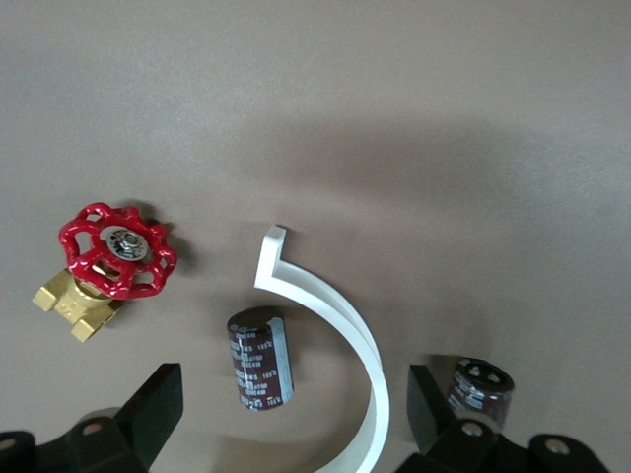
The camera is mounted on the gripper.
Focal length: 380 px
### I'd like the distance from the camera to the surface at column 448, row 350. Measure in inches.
8.5 inches

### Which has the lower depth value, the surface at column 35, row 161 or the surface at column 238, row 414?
the surface at column 35, row 161

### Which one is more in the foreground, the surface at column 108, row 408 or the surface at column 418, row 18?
the surface at column 418, row 18

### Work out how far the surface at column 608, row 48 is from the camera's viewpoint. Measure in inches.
6.8 inches

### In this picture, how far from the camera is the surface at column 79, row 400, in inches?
9.2 inches

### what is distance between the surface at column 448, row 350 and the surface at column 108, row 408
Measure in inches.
8.1 inches

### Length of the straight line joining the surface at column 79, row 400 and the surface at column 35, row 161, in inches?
5.7 inches

